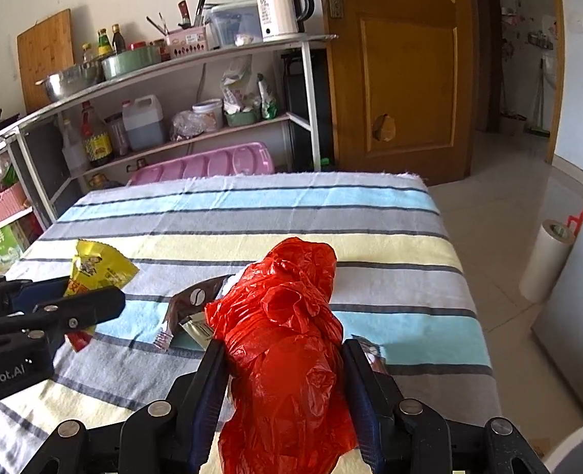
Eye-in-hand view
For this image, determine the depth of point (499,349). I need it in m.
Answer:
Approximately 0.687 metres
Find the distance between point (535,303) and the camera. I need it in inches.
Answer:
Approximately 31.1 inches
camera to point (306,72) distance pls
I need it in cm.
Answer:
Approximately 94.4 centimetres
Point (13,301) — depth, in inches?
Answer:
Approximately 4.7 inches
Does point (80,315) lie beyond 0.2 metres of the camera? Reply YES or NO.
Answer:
NO
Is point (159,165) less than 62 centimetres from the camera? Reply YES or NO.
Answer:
NO
